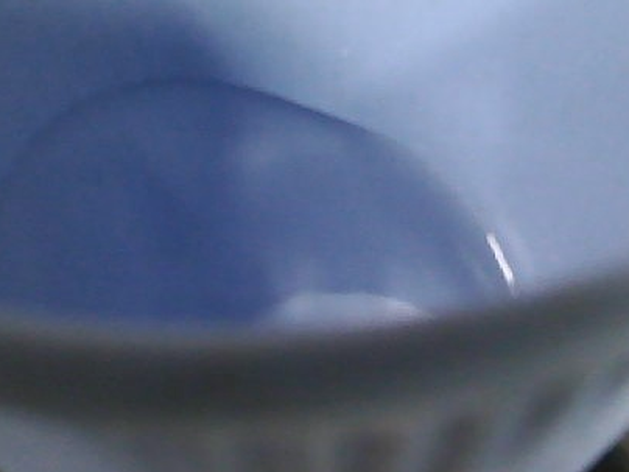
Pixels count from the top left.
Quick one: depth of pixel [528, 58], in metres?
Estimated at 0.106 m.
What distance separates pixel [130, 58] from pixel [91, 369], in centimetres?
5.2 cm
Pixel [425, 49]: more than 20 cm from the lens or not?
No.
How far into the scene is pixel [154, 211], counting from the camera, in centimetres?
12.0 cm, roughly.
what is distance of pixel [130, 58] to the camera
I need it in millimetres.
The depth is 105 mm.
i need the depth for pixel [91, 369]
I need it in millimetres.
The camera is 69 mm from pixel [91, 369].
